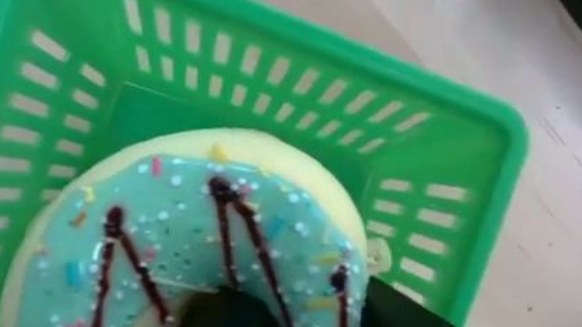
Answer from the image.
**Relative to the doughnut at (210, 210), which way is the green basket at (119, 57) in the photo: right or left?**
left

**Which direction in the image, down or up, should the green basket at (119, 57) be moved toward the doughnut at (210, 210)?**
down

